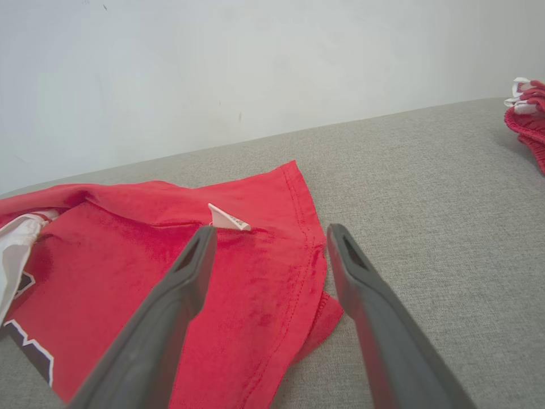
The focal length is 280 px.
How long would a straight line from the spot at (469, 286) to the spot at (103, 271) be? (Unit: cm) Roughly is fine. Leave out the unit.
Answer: 26
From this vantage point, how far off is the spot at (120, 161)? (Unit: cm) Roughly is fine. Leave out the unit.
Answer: 68
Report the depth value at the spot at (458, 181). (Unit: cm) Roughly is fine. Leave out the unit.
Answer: 24
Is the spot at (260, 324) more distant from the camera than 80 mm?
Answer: yes
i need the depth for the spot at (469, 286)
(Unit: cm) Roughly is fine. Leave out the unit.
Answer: 16
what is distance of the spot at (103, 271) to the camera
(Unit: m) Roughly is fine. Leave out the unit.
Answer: 0.21
